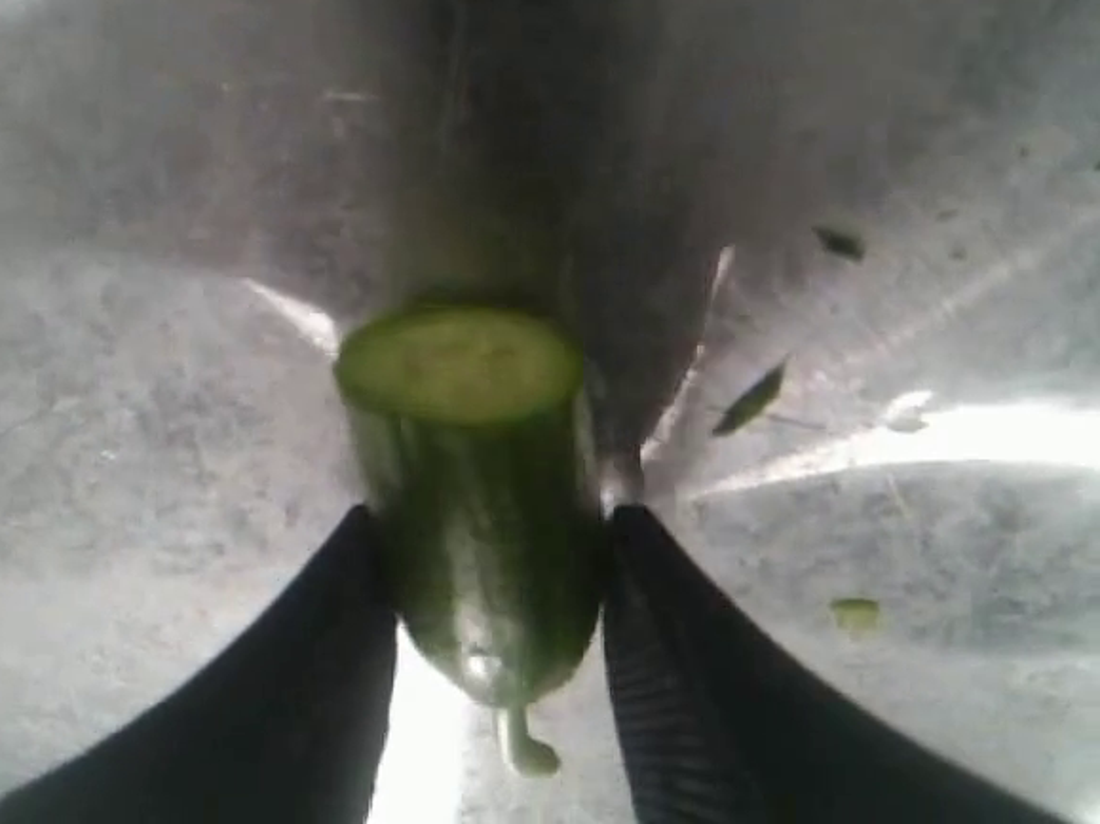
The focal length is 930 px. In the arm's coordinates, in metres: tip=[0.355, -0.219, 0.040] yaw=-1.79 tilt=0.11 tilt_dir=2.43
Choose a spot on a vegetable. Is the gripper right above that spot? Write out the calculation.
Vegetable: pixel (464, 464)
Spot straight below the gripper: (501, 574)
Error right in the picture ≈ -0.003 m
Error up in the picture ≈ 0.027 m
Picture right, in the arm's axes = (cos(yaw), sin(yaw)) = (cos(-1.79), sin(-1.79)) = (-0.217, -0.976)
Picture up, in the arm's axes = (-sin(yaw), cos(yaw)) = (0.976, -0.217)
Move = error right * picture right + error up * picture up = -0.003 * (-0.217, -0.976) + 0.027 * (0.976, -0.217) = (0.027, -0.003) m
Goal = tip + move = (0.355, -0.219) + (0.027, -0.003) = (0.382, -0.222) m
Distance to move = sqrt(0.027^2 + (-0.003)^2) = 0.027 m
Lined up (within 0.02 m)? 0.027 >= 0.02, so no
